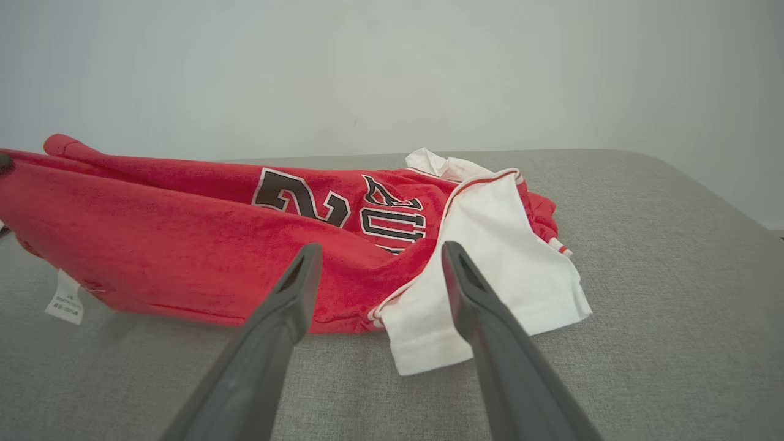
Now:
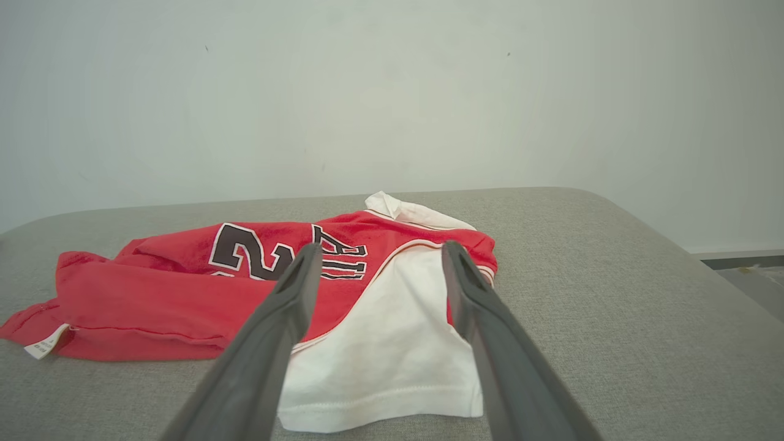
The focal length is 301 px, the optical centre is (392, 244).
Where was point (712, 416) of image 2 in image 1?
out of view
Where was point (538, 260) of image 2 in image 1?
[601, 227]
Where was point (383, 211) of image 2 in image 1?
[427, 169]
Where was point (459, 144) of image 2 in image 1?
[504, 100]
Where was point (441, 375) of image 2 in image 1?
hidden
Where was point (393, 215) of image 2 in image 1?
[438, 174]
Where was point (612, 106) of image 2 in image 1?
[683, 60]
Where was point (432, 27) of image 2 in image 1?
out of view
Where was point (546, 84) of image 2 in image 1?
[610, 30]
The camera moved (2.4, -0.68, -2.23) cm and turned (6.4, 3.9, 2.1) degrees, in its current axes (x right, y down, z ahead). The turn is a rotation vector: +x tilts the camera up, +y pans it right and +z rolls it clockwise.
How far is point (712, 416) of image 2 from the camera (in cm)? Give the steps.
Match in image 1: out of view, so can't triangulate
Depth by eye ≈ 18.3 cm
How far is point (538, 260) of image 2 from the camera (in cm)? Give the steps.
Match in image 1: (601, 227)
Lens distortion: small
With the camera's turn undone = (601, 227) rotated by (-6.4, -3.9, -2.1) degrees = (572, 254)
Shift in x = 572 - 538 = 34 px
Pixels from centre = 572 - 392 = 180 px
Depth = (focal length · move right - pixels from centre · move ahead) / shift = (301 · 2.4 - 180 · (-2.23)) / 34 = (722.4 - (-401.4)) / 34 = 1123.8 / 34 = 33.1 cm
